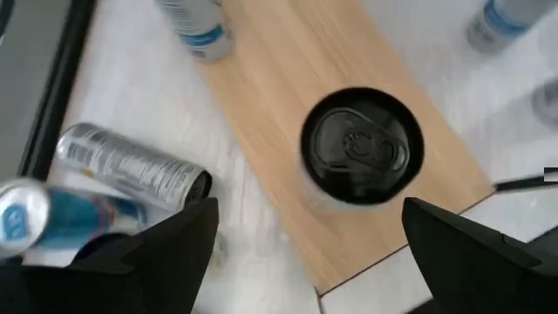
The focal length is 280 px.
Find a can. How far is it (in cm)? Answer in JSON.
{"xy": [166, 181], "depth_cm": 27.2}
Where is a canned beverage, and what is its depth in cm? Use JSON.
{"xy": [53, 217], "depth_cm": 19.6}
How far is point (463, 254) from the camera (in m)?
0.074
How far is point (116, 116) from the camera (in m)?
0.355
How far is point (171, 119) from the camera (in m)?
0.350
